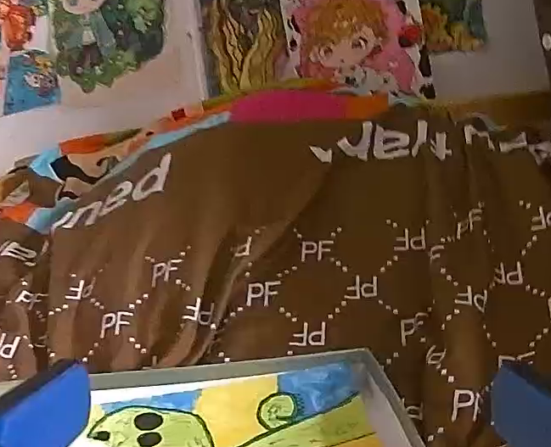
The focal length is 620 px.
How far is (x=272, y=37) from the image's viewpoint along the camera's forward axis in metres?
1.091

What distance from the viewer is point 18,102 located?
119.2 centimetres

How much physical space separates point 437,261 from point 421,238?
7.0 cm

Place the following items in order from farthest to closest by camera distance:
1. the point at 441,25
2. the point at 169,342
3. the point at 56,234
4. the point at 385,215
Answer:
the point at 441,25 → the point at 56,234 → the point at 385,215 → the point at 169,342

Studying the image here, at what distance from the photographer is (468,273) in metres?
0.528

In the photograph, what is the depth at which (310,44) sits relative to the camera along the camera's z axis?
108.2cm

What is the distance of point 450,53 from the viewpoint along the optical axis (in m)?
1.055

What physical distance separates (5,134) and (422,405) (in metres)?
1.064

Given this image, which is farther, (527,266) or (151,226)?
(151,226)

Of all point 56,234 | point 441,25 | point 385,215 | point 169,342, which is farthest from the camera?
point 441,25

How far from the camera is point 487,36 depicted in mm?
1039

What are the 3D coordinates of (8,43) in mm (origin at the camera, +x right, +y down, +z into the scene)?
(-546, -364, 1167)

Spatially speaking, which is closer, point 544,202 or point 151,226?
point 544,202

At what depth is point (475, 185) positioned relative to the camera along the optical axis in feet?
2.043

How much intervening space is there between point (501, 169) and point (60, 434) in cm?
60.7

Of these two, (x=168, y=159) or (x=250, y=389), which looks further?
(x=168, y=159)

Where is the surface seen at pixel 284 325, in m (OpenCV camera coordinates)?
(0.008, 0.094, 0.576)

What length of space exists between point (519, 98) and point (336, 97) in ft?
1.299

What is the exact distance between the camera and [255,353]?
1.822ft

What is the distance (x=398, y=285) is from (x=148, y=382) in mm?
243

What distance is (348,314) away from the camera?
0.571m

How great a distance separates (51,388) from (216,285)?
49.6 centimetres

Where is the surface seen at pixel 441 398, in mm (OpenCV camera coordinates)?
(119, 127, 435)
